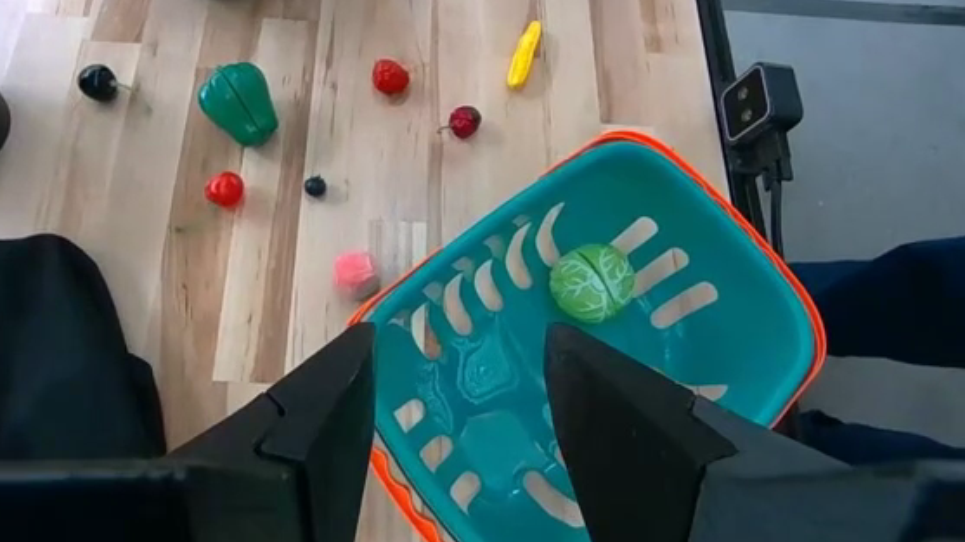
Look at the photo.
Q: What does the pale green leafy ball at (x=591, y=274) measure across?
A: 5.2 centimeters.
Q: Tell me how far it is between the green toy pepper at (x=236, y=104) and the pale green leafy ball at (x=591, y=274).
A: 25.7 centimeters.
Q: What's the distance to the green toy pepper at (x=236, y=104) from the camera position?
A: 37.1 centimeters.
